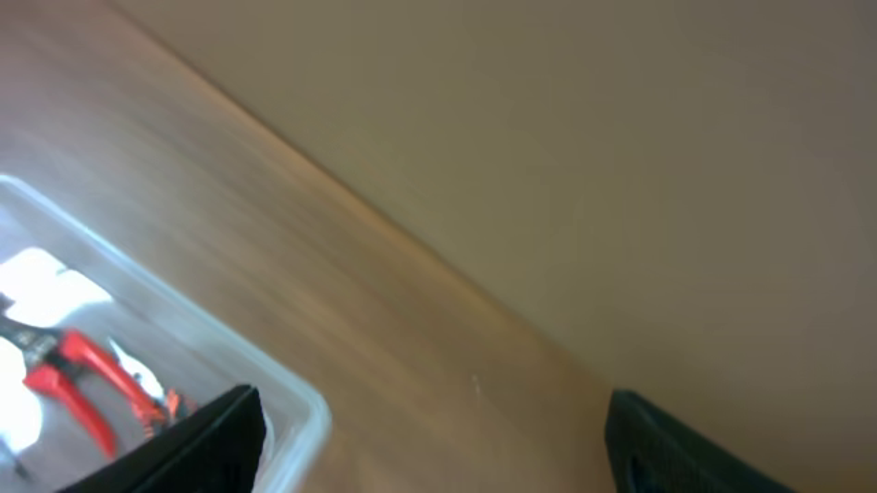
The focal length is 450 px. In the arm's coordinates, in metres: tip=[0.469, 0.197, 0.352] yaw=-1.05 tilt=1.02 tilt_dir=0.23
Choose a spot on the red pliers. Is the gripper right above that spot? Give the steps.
Red pliers: at (59, 349)
Spot straight below the gripper: (260, 475)
Gap right in the image: about -0.178 m
Gap up in the image: about 0.089 m
Image right, in the arm's axes = (cos(yaw), sin(yaw)) = (cos(-1.05), sin(-1.05)) = (0.498, -0.867)
Image up, in the arm's axes = (-sin(yaw), cos(yaw)) = (0.867, 0.498)
Move = gap right * image right + gap up * image up = -0.178 * (0.498, -0.867) + 0.089 * (0.867, 0.498) = (-0.011, 0.199) m
Goal = tip + move = (0.469, 0.197) + (-0.011, 0.199) = (0.458, 0.396) m
Length of the move = sqrt((-0.011)^2 + 0.199^2) = 0.199 m
Lined up (within 0.02 m)? 0.199 >= 0.02, so no
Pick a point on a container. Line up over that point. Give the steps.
Container: at (74, 282)
Spot straight below the gripper: (260, 475)
Gap right in the image: about -0.188 m
Gap up in the image: about 0.149 m
Image right, in the arm's axes = (cos(yaw), sin(yaw)) = (cos(-1.05), sin(-1.05)) = (0.498, -0.867)
Image up, in the arm's axes = (-sin(yaw), cos(yaw)) = (0.867, 0.498)
Move = gap right * image right + gap up * image up = -0.188 * (0.498, -0.867) + 0.149 * (0.867, 0.498) = (0.036, 0.237) m
Goal = tip + move = (0.469, 0.197) + (0.036, 0.237) = (0.505, 0.434) m
Length of the move = sqrt(0.036^2 + 0.237^2) = 0.240 m
Lined up already (within 0.02 m)? 0.240 >= 0.02, so no
